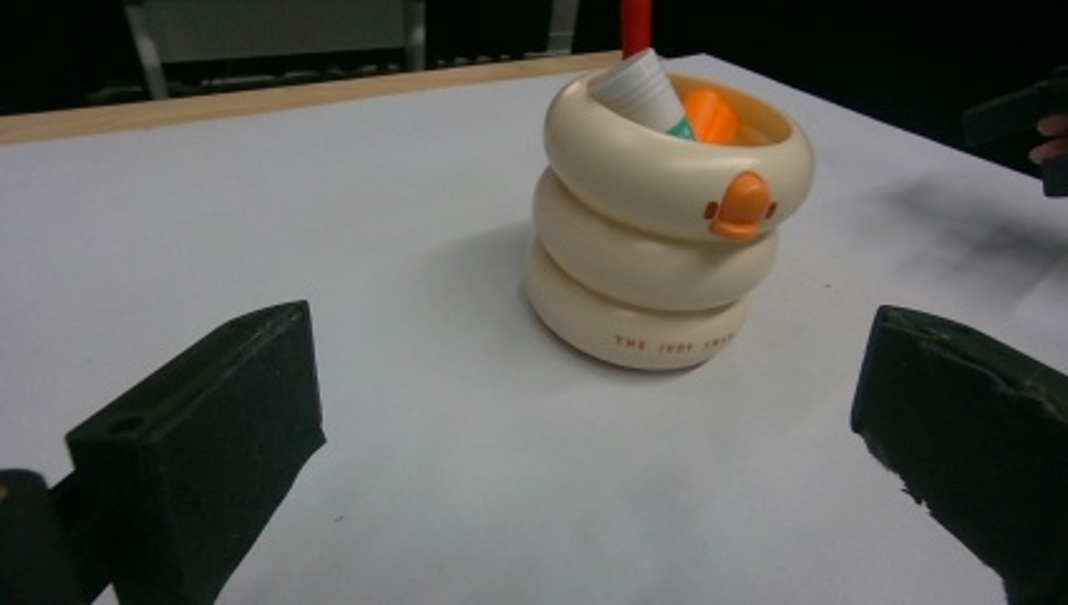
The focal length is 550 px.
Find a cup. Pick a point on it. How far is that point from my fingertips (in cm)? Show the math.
Where the fingertips would meet: at (580, 339), depth ~ 11.4 cm
Cup: at (653, 253), depth ~ 19.2 cm
Ahead = object depth - fingertip depth = 19.2 - 11.4 = 7.8 cm
Right of the fingertips ~ 3.2 cm
Down from the fingertips ~ -2.5 cm
Total distance = sqrt(ahead**2 + right**2 + down**2) = sqrt(7.8**2 + 3.2**2 + (-2.5)**2) = 8.8 cm
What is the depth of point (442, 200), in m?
0.32
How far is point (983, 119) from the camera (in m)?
0.37
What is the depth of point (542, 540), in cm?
17.0
